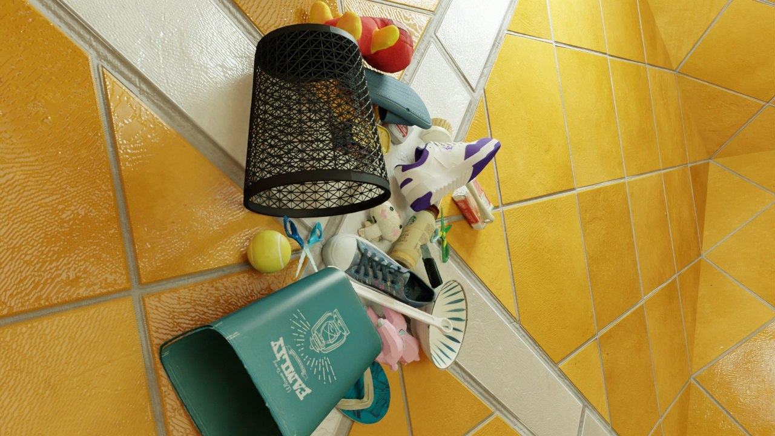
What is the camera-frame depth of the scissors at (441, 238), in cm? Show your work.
Edge pixels: (440, 208), (444, 262)
Physical size parallel to the image plane ≈ 11.8 cm
Size in pixels = √((444 − 440)² + (262 − 208)²) = 54 px
Focal length ≈ 560 px
Depth = focal length × physical size / size in pixels = 560 × 11.8 / 54 = 122.4 cm
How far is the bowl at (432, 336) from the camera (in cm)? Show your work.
Edge pixels: (443, 283), (443, 369)
Physical size parallel to the image plane ≈ 17.3 cm
Size in pixels = 369 − 283 = 86 px
Depth = focal length × physical size / size in pixels = 560 × 17.3 / 86 = 112.7 cm
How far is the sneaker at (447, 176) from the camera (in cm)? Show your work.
Edge pixels: (409, 206), (498, 140)
Physical size parallel to the image plane ≈ 22.7 cm
Size in pixels = √((498 − 409)² + (206 − 140)²) = 111 px
Depth = focal length × physical size / size in pixels = 560 × 22.7 / 111 = 114.5 cm
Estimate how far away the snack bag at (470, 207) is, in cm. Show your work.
Edge pixels: (459, 188), (484, 227)
Physical size parallel to the image plane ≈ 10.9 cm
Size in pixels = √((484 − 459)² + (227 − 188)²) = 46 px
Depth = focal length × physical size / size in pixels = 560 × 10.9 / 46 = 132.7 cm
